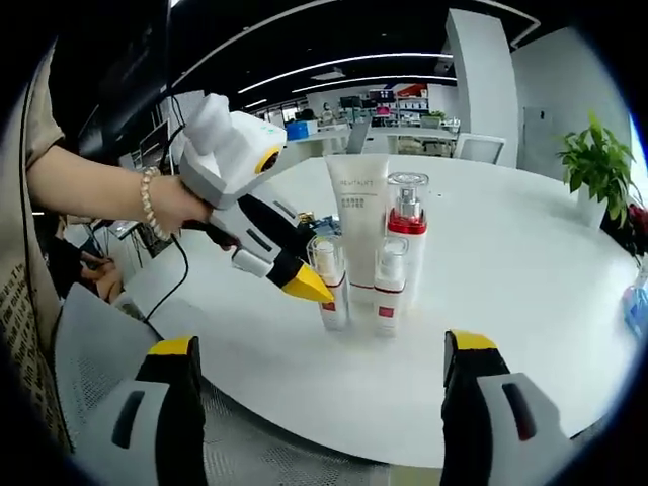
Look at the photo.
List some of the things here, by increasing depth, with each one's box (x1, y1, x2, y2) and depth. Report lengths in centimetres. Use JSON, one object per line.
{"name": "beaded bracelet", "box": [140, 167, 170, 241], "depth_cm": 14.0}
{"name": "small white bottle", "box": [374, 237, 408, 337], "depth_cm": 17.1}
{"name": "small white bottle", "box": [307, 235, 349, 331], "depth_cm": 18.1}
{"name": "red and white bottle", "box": [387, 172, 429, 307], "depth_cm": 18.3}
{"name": "white cosmetic tube", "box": [326, 154, 388, 303], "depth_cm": 19.2}
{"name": "gray mesh chair", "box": [453, 133, 506, 165], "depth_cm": 86.4}
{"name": "gray mesh chair", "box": [346, 123, 371, 154], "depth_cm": 197.1}
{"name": "blue box", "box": [286, 122, 309, 141], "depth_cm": 253.7}

